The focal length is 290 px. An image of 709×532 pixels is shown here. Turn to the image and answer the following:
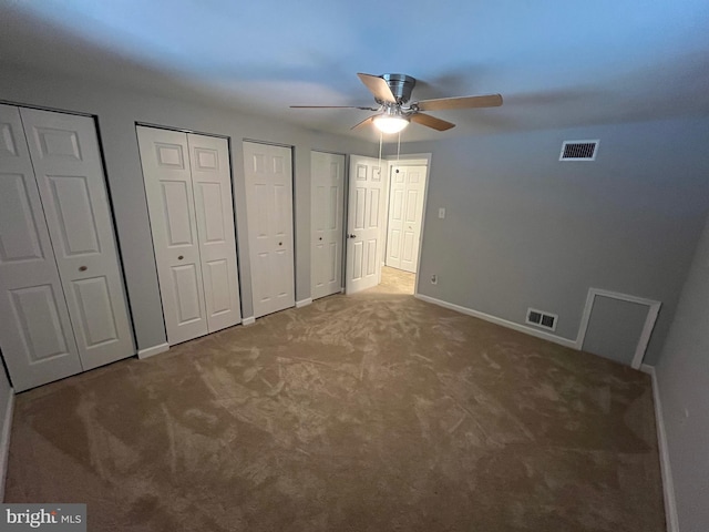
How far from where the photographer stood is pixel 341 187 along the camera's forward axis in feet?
12.6

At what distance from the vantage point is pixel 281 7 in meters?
1.06

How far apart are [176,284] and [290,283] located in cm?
127

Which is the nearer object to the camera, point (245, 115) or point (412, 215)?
point (245, 115)

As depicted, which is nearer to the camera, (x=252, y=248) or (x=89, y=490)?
(x=89, y=490)

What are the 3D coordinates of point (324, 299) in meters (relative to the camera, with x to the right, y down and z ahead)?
(-0.42, 0.47, 4.02)

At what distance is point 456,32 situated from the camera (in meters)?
1.17

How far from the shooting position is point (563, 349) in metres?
2.98

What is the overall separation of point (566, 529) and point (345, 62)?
8.39 ft

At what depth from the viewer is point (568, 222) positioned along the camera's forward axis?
2.89 metres

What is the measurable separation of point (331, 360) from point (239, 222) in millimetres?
1666

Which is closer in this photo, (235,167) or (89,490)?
(89,490)

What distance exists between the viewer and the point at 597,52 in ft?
4.18

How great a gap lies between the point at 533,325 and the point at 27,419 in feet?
14.4

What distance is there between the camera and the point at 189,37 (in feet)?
4.26

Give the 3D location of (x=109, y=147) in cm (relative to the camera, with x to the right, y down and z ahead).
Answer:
(-181, -87, 213)

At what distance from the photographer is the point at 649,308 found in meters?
2.59

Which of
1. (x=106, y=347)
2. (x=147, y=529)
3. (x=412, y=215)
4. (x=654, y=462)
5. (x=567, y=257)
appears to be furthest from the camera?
(x=412, y=215)

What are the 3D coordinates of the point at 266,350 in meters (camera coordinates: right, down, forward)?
(-0.84, 0.81, 2.76)

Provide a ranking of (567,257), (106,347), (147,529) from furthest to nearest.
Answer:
(567,257)
(106,347)
(147,529)

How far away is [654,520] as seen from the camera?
56.9 inches

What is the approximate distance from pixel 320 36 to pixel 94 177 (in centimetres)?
200

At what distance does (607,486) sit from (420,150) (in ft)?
11.8
